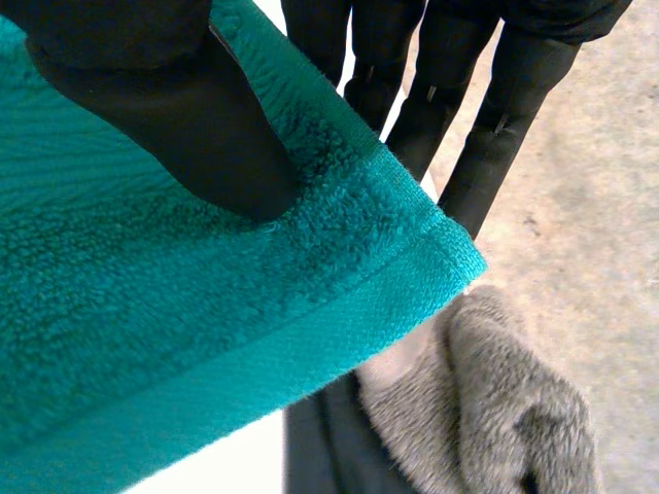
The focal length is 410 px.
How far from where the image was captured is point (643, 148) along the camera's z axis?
0.451 meters

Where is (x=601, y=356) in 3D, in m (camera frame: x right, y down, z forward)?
(0.352, 0.144, 0.512)

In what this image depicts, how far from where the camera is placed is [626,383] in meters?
0.505

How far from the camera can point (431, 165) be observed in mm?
570

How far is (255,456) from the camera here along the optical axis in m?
0.189

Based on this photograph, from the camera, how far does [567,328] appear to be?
52.6 centimetres

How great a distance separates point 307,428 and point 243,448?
1.33 inches

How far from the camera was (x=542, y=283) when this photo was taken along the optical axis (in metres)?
0.530

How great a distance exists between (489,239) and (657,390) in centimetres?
26.7

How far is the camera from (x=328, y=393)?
200 millimetres

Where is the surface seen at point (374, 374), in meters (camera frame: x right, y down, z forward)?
(0.022, 0.060, 0.187)

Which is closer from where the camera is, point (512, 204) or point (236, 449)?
point (236, 449)

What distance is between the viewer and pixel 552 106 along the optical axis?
485 millimetres

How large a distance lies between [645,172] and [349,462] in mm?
476

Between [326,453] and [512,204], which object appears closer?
[326,453]

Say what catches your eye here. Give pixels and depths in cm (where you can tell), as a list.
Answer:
- green towel (154, 310)
- dark cloth (318, 442): 19.9 cm

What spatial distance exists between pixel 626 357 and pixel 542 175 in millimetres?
250
